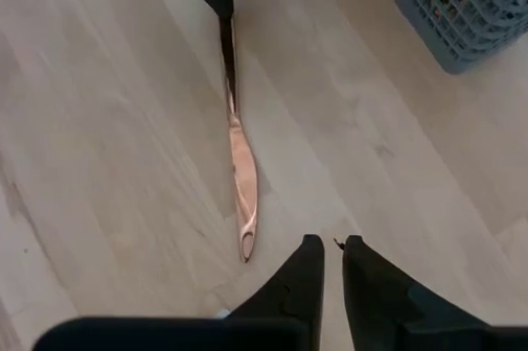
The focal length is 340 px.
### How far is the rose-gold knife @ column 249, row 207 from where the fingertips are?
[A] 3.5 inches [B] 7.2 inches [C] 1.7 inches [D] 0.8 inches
[B]

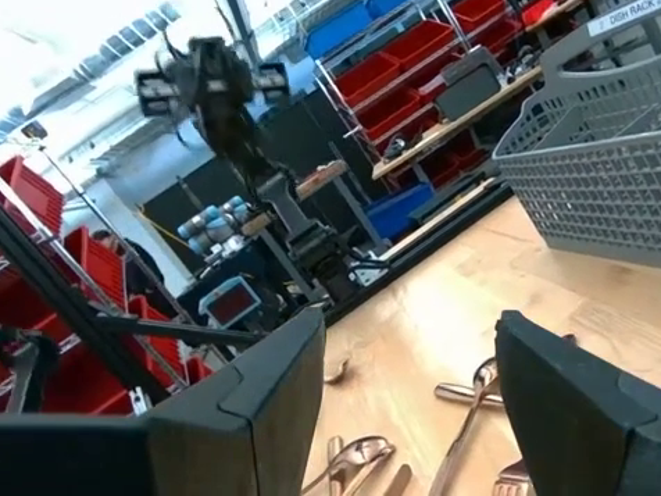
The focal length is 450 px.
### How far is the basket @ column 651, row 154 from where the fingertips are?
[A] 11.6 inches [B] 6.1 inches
[A]

